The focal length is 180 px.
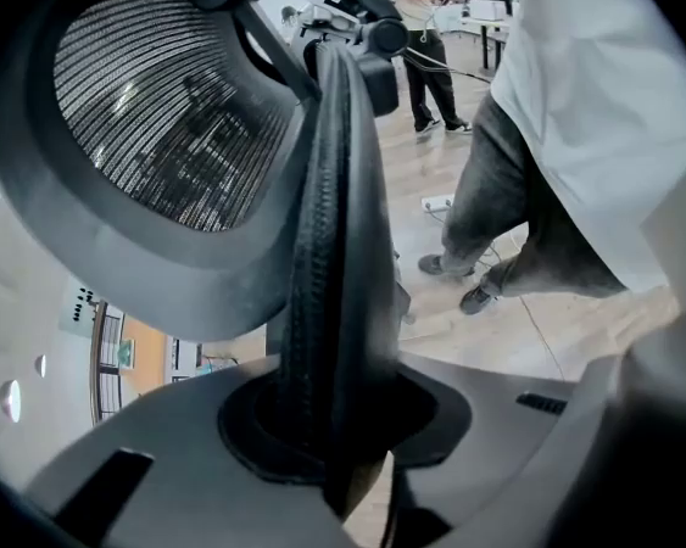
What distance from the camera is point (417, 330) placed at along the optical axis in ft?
3.10

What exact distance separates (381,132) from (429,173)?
30.33 inches

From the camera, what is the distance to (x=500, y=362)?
0.73 metres

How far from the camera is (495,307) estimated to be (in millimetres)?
815

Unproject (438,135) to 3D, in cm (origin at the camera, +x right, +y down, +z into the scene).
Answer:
(82.5, -118.5, 123.6)

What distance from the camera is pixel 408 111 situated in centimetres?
145.7

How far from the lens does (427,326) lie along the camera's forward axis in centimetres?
93.1

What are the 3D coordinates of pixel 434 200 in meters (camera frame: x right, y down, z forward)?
(0.592, -0.472, 1.059)

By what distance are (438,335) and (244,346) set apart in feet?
4.70

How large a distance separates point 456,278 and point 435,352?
1.392 ft

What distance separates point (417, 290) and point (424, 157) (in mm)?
1060

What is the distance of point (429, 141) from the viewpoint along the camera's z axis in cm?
125.0

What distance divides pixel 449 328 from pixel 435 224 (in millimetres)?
625

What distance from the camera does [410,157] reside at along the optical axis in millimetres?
1276

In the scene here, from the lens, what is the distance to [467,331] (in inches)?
33.16

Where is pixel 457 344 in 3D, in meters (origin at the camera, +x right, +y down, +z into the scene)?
(0.596, 0.373, 0.844)

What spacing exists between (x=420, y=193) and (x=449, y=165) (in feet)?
1.16

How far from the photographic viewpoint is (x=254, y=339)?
135.9 cm
